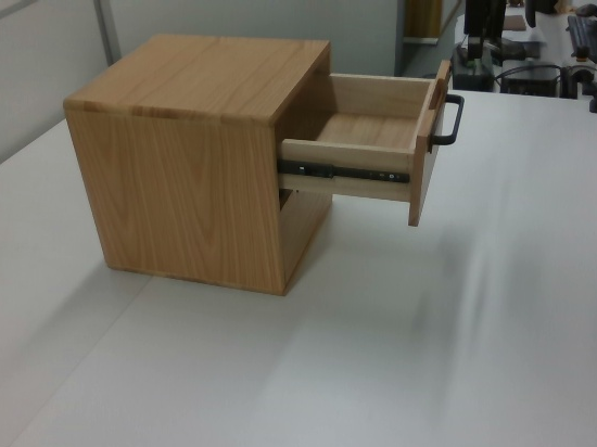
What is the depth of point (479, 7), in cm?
95.9
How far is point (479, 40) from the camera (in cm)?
100.3
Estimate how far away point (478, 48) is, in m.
1.01
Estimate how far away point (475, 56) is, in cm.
101.9
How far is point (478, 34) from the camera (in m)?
0.98
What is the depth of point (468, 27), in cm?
98.2
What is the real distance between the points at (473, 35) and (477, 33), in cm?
0.7
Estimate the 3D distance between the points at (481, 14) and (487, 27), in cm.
12.9
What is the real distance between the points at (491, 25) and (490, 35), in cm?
1.6
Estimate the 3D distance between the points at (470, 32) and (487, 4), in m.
0.05
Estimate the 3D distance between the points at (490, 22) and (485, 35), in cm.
2.2
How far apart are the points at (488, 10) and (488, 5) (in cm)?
0.7
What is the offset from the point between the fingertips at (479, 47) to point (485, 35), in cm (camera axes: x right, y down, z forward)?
1.9, -2.8, 2.8
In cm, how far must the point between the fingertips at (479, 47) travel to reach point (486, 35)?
4.4
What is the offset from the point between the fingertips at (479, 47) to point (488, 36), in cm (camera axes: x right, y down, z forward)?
2.4, -2.6, 2.6
